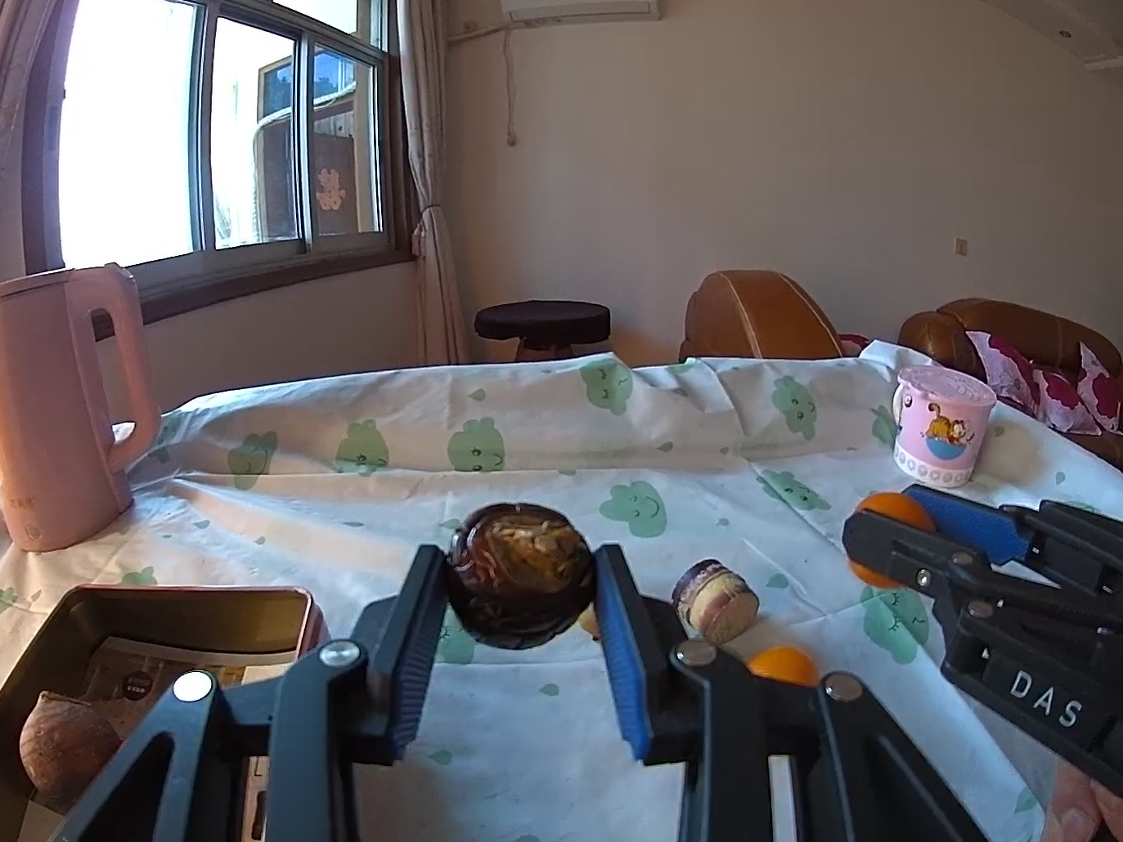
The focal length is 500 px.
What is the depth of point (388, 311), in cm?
209.1
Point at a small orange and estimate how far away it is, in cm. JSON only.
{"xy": [784, 665], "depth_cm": 15.7}
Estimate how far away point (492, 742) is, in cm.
16.7
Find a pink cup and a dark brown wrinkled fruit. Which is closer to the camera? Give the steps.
Pink cup: pixel (939, 406), depth ≈ 29.6 cm
Dark brown wrinkled fruit: pixel (525, 575), depth ≈ 10.5 cm
Compare the depths: 10.5 < 29.6
Closer to the camera: dark brown wrinkled fruit
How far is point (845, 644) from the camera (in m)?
0.19
